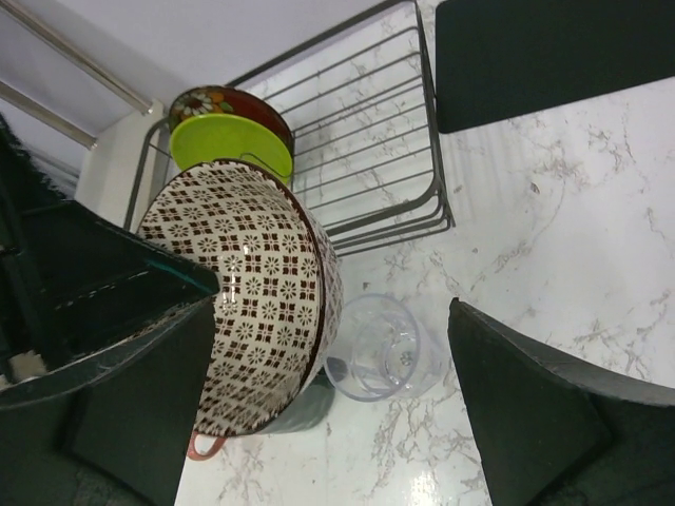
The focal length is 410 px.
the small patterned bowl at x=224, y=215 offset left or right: Left by 0.054 m.
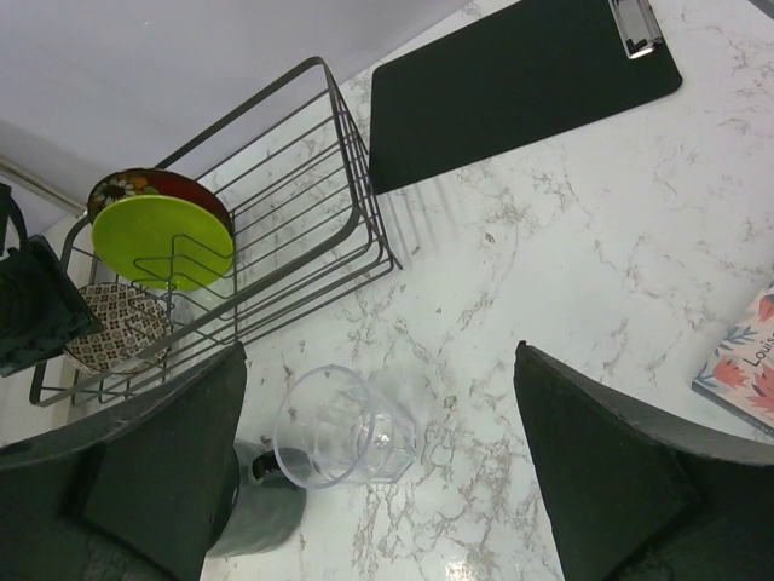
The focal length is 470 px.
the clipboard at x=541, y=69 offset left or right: Right by 0.165 m.
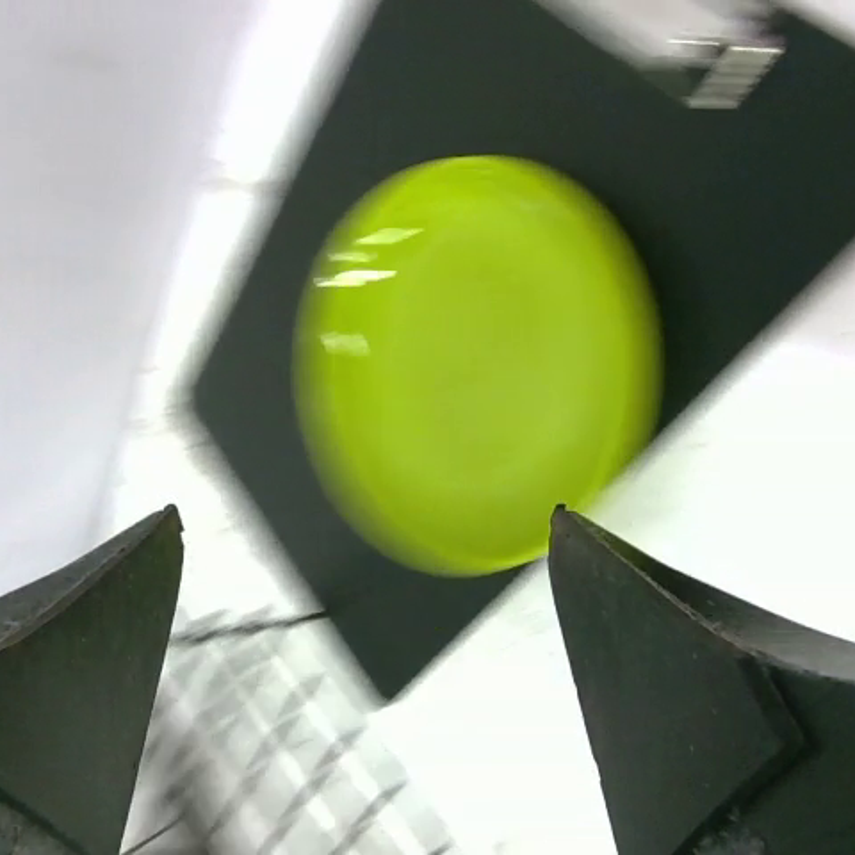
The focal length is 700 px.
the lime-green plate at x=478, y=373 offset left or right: Right by 0.042 m.
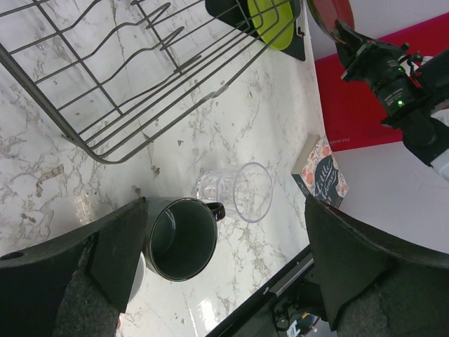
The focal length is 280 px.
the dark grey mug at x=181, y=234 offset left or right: Left by 0.062 m.
